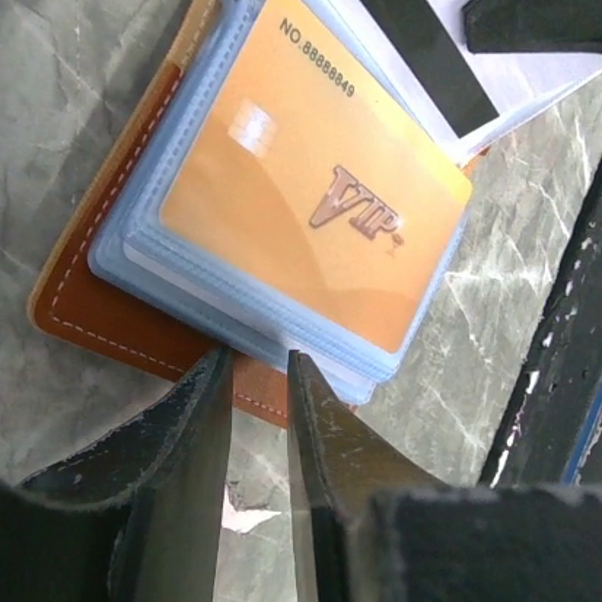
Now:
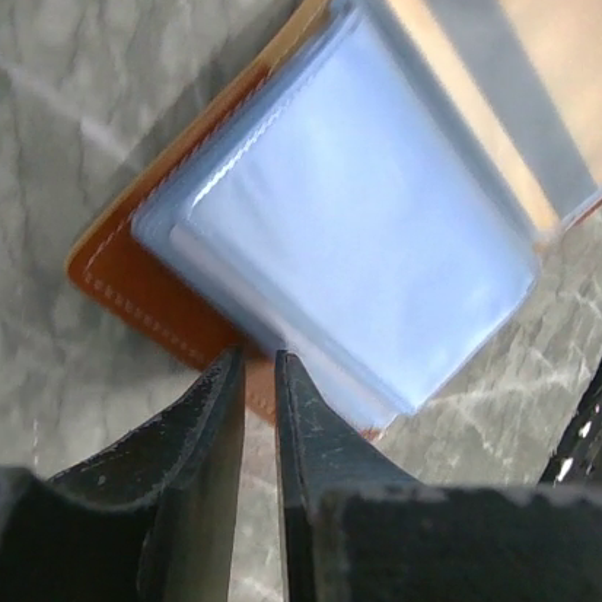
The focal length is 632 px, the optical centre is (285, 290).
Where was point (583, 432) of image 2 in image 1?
[547, 342]
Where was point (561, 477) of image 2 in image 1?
[530, 391]
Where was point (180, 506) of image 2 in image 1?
on the gripper
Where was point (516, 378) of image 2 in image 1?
[496, 266]
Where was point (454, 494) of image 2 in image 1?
on the gripper
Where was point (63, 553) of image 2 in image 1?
on the gripper
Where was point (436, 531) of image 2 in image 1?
on the gripper
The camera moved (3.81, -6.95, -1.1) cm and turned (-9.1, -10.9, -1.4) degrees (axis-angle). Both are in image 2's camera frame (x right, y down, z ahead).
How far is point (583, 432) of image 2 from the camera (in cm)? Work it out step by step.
Match in image 1: (547, 342)
Lens distortion: small
Corrected for the turn = (547, 342) rotated by (9.1, 10.9, 1.4) degrees = (701, 250)
Shift in y = 250 − 432 = -182 px
Pixels from centre = 250 − 290 = -40 px
Depth = (focal length × move down − pixels from centre × move ahead) ÷ shift = (632 × (-6.95) − (-40) × (-1.1)) ÷ (-182) = (-4392.4 − 44) ÷ (-182) = -4436.4 ÷ (-182) = 24.4 cm
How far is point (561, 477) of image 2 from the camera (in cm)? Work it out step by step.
Match in image 1: (530, 391)
Lens distortion: small
Corrected for the turn = (530, 391) rotated by (9.1, 10.9, 1.4) degrees = (675, 302)
Shift in y = 302 − 477 = -175 px
Pixels from centre = 302 − 290 = 12 px
Depth = (focal length × move down − pixels from centre × move ahead) ÷ shift = (632 × (-6.95) − 12 × (-1.1)) ÷ (-175) = (-4392.4 − (-13.2)) ÷ (-175) = -4379.2 ÷ (-175) = 25.0 cm
